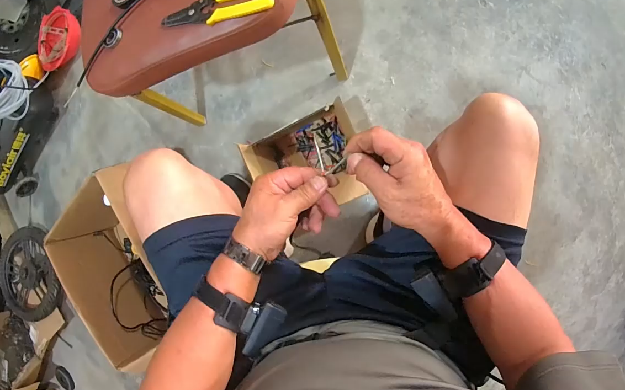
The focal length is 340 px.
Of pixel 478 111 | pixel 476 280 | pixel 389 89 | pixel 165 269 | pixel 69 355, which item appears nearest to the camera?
pixel 476 280

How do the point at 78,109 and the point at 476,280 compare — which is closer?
the point at 476,280

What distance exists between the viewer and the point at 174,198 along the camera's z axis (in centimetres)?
41.9

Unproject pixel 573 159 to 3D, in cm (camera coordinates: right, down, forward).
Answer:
(69.6, -11.2, 70.8)

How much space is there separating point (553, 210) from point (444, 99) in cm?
41.5

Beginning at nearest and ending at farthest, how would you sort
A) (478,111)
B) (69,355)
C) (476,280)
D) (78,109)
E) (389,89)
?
(476,280) → (478,111) → (389,89) → (78,109) → (69,355)

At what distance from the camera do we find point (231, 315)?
333 mm

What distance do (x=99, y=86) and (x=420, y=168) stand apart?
507 mm

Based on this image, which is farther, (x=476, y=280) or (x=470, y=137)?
(x=470, y=137)

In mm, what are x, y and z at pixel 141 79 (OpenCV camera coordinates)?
(-264, -185, 458)

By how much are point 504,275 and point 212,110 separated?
82.3 centimetres

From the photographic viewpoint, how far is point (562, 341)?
26.9cm

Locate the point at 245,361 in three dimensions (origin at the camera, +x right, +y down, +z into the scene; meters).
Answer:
(-0.079, 0.193, 0.357)

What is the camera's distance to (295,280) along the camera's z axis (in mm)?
477

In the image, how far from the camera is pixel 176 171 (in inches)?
17.08

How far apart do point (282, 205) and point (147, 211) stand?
20.3 centimetres

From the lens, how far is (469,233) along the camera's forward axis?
329 millimetres

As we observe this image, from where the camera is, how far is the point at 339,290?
0.44 m

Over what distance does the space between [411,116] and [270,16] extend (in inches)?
19.53

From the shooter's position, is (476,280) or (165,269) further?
(165,269)

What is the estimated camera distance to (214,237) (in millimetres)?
452

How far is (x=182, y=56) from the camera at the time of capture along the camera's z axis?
1.423 feet

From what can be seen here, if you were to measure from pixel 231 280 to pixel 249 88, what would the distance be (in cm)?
65.1
